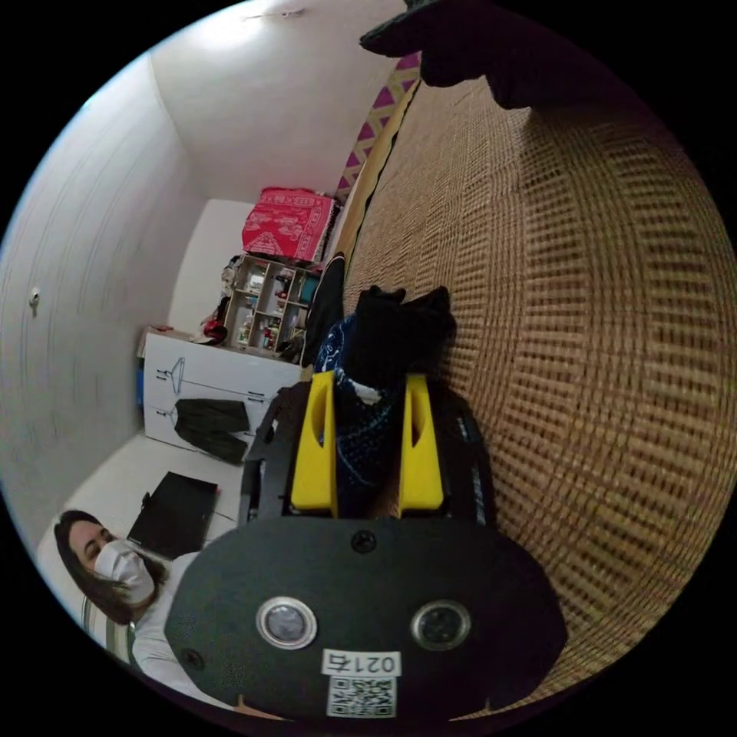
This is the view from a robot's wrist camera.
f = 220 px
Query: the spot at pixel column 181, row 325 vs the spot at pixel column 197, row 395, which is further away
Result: spot at pixel column 181, row 325
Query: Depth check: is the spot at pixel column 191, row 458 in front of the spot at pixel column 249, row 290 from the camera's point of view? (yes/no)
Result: yes
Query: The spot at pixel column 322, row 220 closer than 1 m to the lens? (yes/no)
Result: no
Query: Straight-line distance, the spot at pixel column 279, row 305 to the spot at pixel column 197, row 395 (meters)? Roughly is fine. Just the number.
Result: 1.4
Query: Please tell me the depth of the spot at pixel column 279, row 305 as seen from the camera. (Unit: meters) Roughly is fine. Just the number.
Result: 2.5
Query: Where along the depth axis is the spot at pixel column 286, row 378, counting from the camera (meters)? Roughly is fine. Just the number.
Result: 2.2
